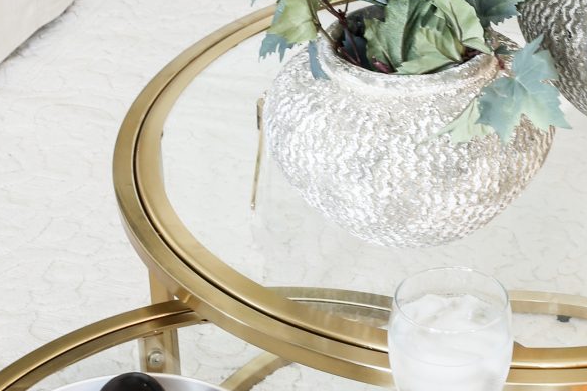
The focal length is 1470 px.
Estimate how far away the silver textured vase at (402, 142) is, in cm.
105.3
